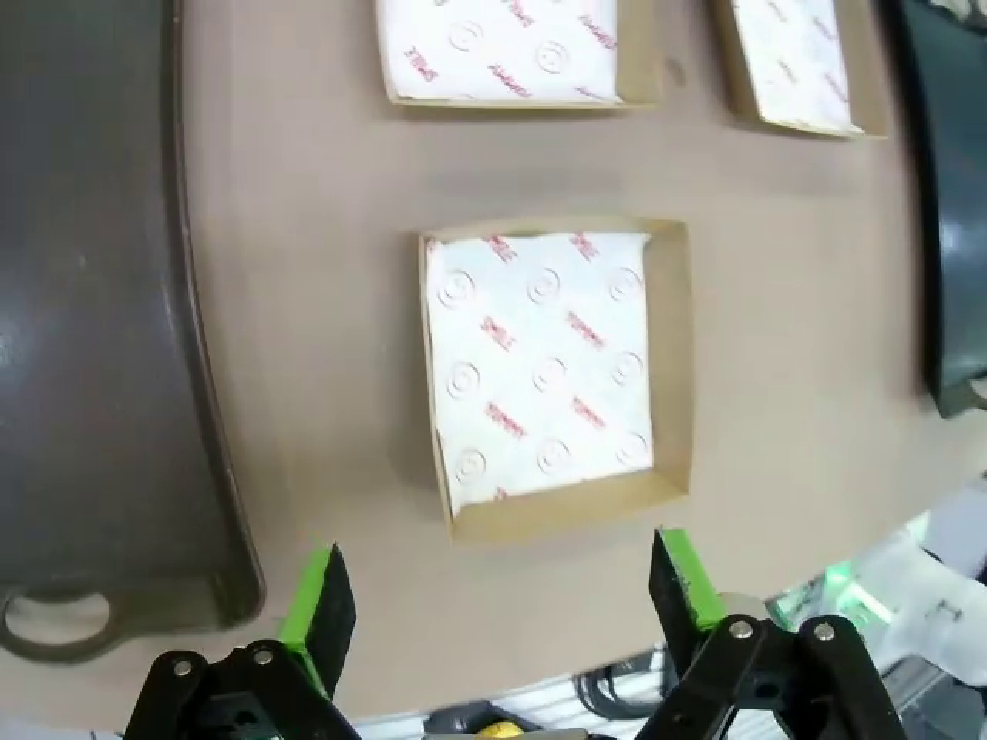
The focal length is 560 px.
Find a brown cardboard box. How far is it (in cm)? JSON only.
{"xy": [566, 507], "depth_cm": 28.2}
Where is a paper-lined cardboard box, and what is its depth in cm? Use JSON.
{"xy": [454, 47], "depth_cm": 23.6}
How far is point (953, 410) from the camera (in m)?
0.353
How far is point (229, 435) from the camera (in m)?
0.247
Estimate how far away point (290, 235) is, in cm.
23.8
